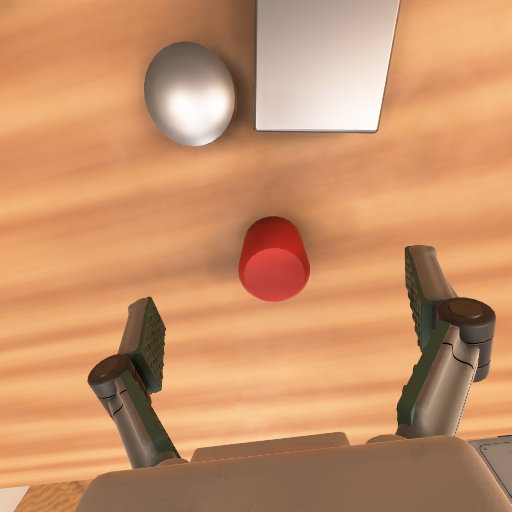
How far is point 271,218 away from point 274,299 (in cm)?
5.9

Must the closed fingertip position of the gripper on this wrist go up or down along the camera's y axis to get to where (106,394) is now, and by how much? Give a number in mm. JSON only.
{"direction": "down", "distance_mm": 33}

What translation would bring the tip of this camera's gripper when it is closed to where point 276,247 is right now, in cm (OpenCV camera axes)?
(0.1, -2.4, 0.3)

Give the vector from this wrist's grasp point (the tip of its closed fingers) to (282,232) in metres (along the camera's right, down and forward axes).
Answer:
(0.006, -0.034, 0.016)

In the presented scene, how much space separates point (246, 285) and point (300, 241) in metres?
0.04

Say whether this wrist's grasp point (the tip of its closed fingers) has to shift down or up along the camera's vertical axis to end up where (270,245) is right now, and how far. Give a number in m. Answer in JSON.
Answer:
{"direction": "up", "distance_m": 0.026}

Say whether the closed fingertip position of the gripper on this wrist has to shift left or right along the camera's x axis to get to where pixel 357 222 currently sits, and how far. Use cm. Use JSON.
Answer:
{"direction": "right", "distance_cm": 6.3}

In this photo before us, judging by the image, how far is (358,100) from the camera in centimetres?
12.7

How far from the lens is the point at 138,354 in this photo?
0.381 ft

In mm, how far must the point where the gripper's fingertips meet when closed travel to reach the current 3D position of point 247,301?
82

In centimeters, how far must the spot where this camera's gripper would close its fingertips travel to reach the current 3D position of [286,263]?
1.8

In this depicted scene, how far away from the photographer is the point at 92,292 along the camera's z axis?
0.775ft

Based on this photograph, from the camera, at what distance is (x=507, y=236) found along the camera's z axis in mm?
203

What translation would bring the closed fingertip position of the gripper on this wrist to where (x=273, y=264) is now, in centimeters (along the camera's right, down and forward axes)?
(0.0, -1.5, 0.7)

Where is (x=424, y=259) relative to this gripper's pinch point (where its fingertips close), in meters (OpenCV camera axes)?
(0.065, -0.018, -0.031)

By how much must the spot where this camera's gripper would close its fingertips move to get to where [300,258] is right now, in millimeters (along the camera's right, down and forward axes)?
(15, -18, 6)

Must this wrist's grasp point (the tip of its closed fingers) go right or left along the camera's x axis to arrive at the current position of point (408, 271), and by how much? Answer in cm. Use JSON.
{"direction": "right", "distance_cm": 6.1}

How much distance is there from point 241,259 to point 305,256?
38mm

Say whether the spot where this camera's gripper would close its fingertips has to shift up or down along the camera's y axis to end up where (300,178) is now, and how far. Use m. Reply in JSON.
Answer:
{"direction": "up", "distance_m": 0.073}

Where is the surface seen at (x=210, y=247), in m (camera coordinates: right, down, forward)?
(-0.035, -0.007, 0.215)
